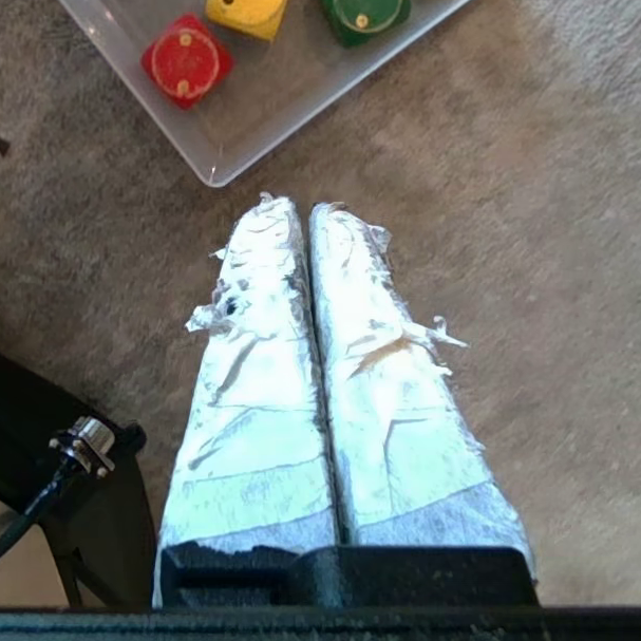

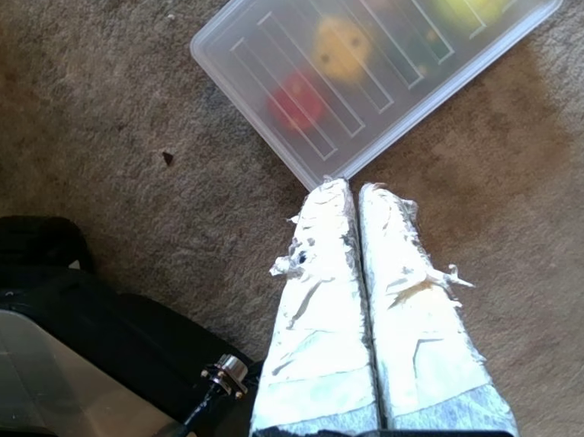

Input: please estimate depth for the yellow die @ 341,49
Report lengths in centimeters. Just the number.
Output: 44.4
